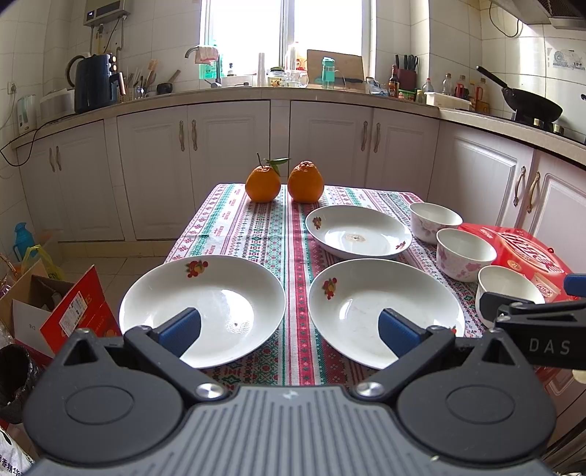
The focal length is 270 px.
The surface at [194, 153] vs the surface at [84, 313], which is nearer the lens?
surface at [84, 313]
Which sits closer to the camera, the surface at [117, 355] or the surface at [109, 134], in this frame?
surface at [117, 355]
The surface at [474, 52] and the surface at [491, 147]: which of them is farther from the lens?
surface at [474, 52]
The surface at [284, 342] — depth in cm?
27.0
